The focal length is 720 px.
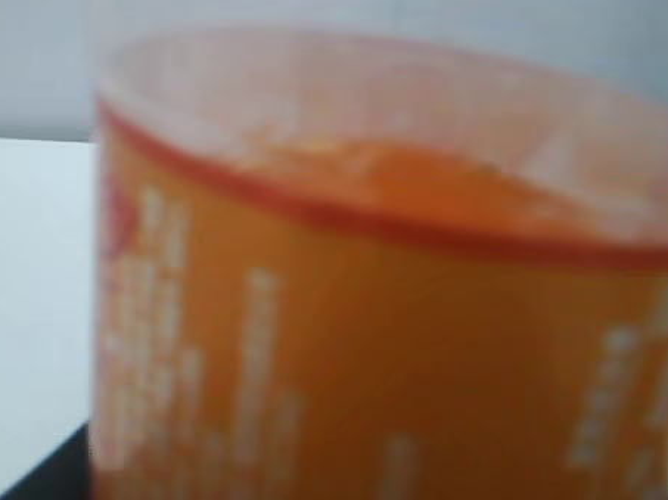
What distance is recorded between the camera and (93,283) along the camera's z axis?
0.379 metres

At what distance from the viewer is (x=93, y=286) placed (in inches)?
14.79

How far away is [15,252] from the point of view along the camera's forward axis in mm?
398

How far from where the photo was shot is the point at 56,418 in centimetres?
28.8

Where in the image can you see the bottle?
[431,334]

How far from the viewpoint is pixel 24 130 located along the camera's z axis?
1.778 feet

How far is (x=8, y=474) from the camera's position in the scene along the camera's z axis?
26.1cm

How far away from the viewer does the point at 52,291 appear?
0.368 m
